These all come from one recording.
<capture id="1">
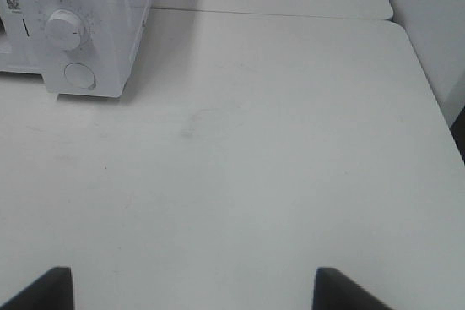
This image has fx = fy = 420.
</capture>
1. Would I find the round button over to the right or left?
left
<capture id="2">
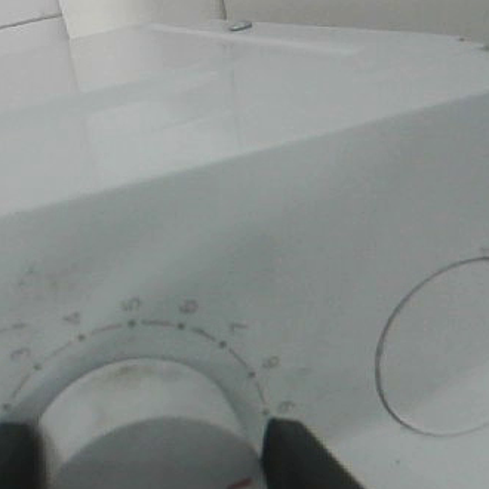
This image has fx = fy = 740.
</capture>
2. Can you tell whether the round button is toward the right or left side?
right
